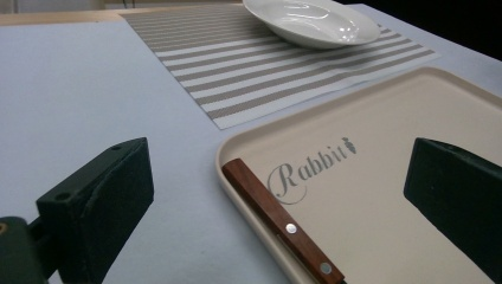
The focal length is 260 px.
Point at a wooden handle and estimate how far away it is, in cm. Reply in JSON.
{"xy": [246, 184], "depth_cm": 16.8}
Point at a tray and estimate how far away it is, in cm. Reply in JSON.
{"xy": [327, 156], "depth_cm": 21.5}
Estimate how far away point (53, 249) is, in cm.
5.6
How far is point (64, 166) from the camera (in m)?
0.175
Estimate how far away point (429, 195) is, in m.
0.083
